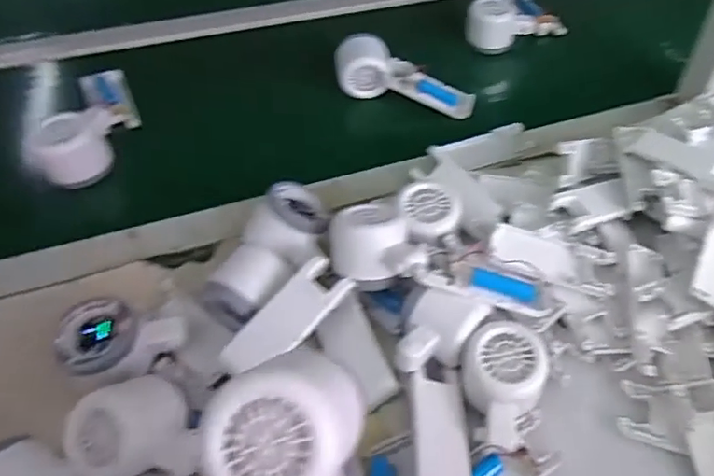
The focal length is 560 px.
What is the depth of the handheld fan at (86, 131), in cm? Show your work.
Edge pixels: (124, 73), (31, 169)
Physical size: about 13.9 cm
Size in pixels = sqrt((124 - 31)^2 + (169 - 73)^2) = 134 px
Distance from the camera = focal length * physical size / size in pixels = 560 * 13.9 / 134 = 58.1 cm
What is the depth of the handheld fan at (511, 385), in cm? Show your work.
Edge pixels: (507, 320), (507, 452)
Physical size: about 9.4 cm
Size in pixels = 452 - 320 = 132 px
Distance from the camera = focal length * physical size / size in pixels = 560 * 9.4 / 132 = 39.9 cm
